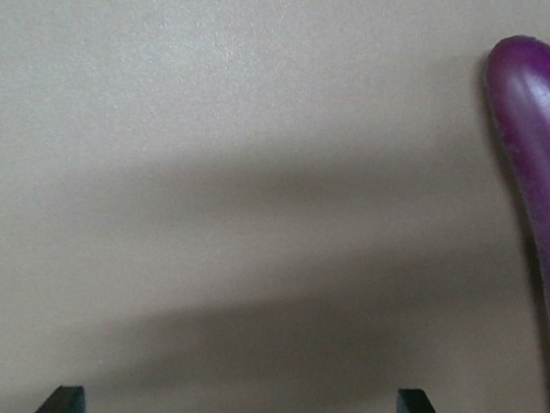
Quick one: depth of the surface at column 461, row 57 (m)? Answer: 0.213
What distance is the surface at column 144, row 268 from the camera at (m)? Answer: 0.224
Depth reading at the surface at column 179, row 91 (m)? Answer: 0.209
